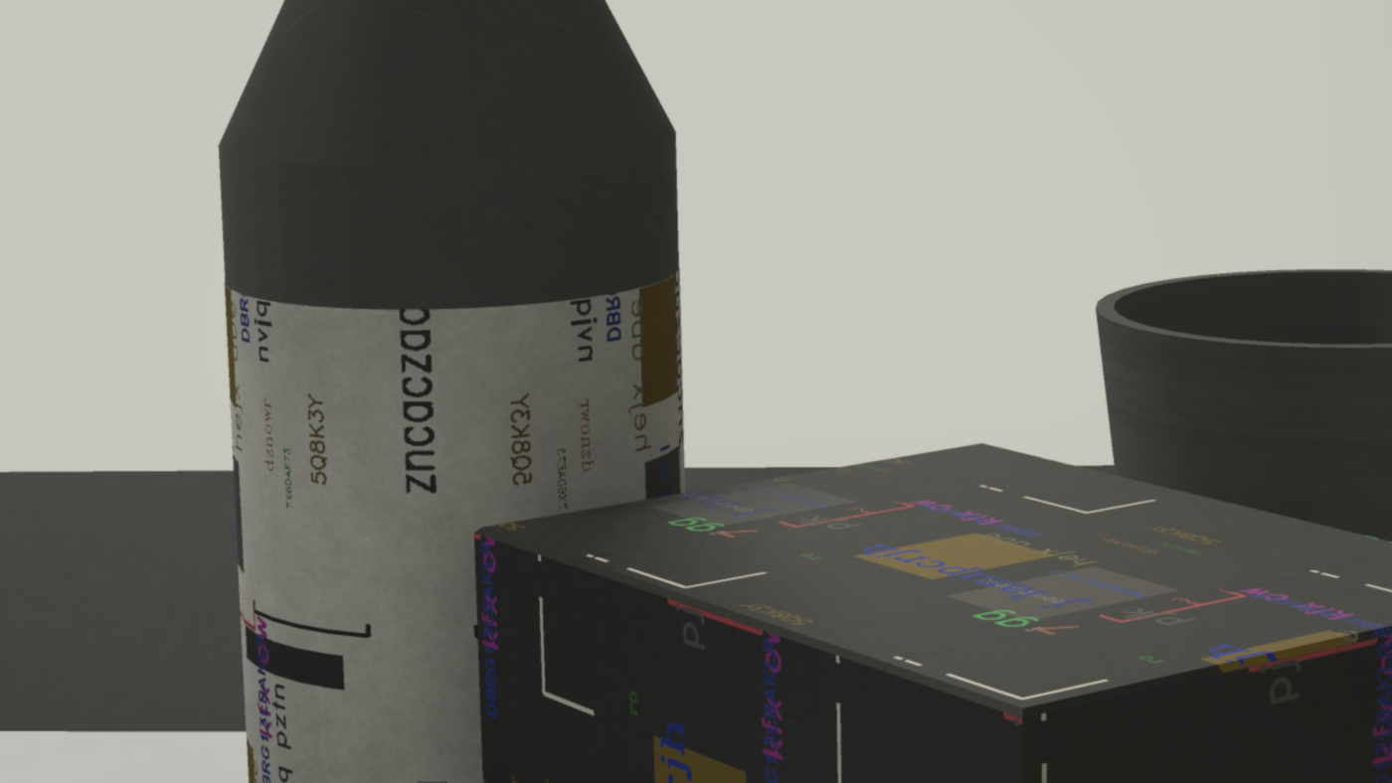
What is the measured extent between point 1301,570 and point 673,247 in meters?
0.118

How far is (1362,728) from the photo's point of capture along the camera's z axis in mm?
402

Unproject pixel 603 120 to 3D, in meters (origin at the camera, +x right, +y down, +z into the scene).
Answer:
(-0.013, -0.038, 0.489)

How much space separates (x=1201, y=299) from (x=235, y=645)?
358.6cm

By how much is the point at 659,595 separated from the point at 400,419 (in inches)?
2.77

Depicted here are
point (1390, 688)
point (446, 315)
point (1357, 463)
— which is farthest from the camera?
point (1357, 463)

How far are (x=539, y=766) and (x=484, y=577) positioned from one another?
2.6cm

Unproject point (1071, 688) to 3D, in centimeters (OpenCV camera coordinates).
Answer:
(4.1, 3.2, 38.0)

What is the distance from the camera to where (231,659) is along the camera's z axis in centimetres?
405.8

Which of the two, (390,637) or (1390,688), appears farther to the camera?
(390,637)

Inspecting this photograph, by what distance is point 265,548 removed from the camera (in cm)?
50.2

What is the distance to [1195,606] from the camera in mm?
414

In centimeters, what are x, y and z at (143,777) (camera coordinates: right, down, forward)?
(-10.9, 7.6, 68.5)

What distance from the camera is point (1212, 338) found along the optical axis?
1.790 ft

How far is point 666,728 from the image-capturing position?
0.431 meters

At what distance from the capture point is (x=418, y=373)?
1.585ft

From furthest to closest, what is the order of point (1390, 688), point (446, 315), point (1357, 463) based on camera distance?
point (1357, 463) > point (446, 315) > point (1390, 688)

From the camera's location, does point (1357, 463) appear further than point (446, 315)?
Yes

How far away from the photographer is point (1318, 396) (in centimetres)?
53.8

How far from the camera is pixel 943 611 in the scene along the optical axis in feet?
1.359

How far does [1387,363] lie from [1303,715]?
0.492ft

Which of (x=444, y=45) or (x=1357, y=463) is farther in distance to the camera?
(x=1357, y=463)
